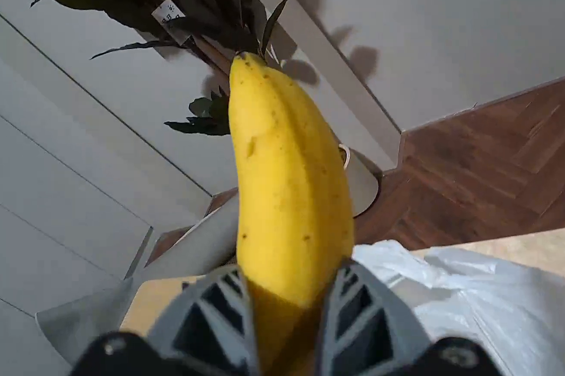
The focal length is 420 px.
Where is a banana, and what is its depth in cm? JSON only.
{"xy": [295, 240], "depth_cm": 10.9}
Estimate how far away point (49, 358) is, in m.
2.03
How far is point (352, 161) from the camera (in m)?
1.55
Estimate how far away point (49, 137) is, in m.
2.20
